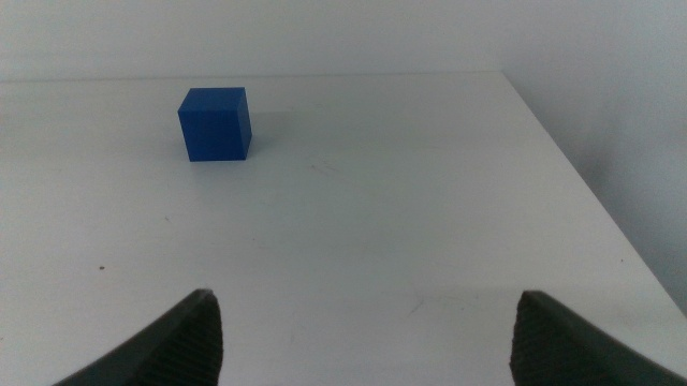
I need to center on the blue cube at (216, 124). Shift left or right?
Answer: left
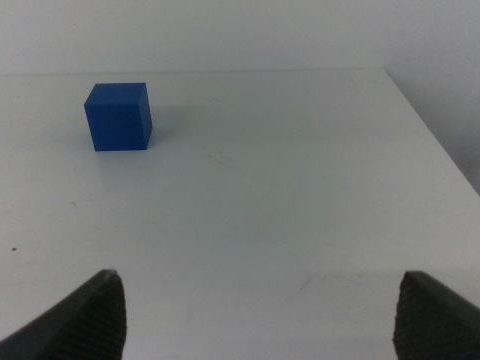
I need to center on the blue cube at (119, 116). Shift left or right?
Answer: left
